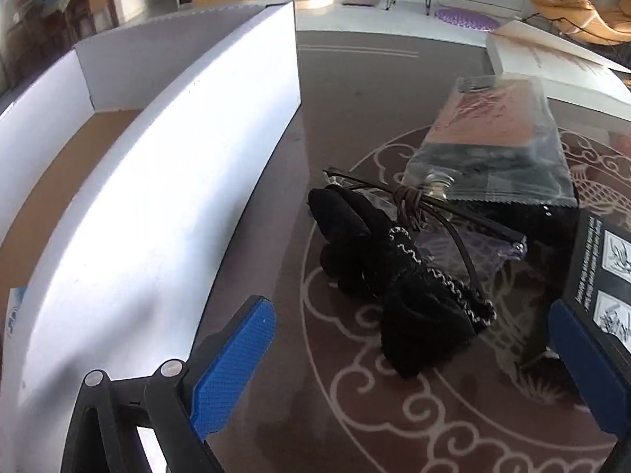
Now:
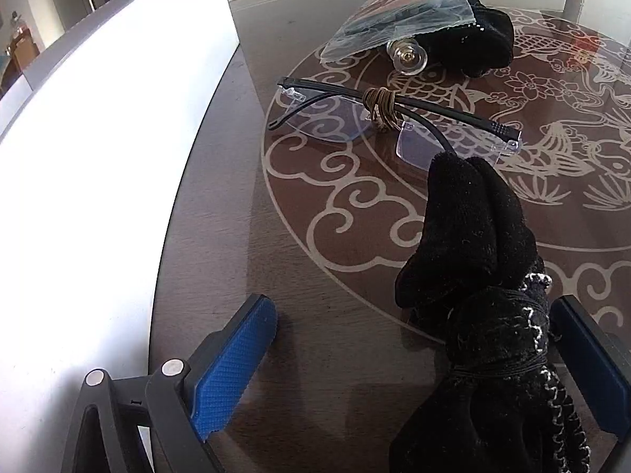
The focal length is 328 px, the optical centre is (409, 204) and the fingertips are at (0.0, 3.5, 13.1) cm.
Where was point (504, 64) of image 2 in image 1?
[564, 245]
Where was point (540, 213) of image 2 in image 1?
[532, 407]
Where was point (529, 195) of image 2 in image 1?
[531, 392]
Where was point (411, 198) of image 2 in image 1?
[430, 377]
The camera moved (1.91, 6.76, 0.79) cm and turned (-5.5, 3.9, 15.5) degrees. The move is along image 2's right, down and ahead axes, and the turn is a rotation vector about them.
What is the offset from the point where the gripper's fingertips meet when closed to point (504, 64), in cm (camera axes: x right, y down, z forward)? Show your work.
Same point in image 1: (564, 245)
Lens distortion: too large to triangulate
Depth ≈ 17.5 cm
Right of the camera ≈ 5.6 cm
Down from the camera ≈ -8.3 cm
From the fingertips = (right, down, depth) - fingertips = (5.6, -8.3, 17.5) - (0.0, 3.5, 13.1) = (5.6, -11.8, 4.4) cm
Between the fingers? no
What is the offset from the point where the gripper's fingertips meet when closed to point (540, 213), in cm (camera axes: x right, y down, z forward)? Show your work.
Same point in image 1: (532, 407)
Lens distortion: too large to triangulate
Depth ≈ 13.9 cm
Right of the camera ≈ 5.9 cm
Down from the camera ≈ 0.4 cm
From the fingertips = (right, down, depth) - fingertips = (5.9, 0.4, 13.9) - (0.0, 3.5, 13.1) = (5.9, -3.1, 0.8) cm
Between the fingers? no
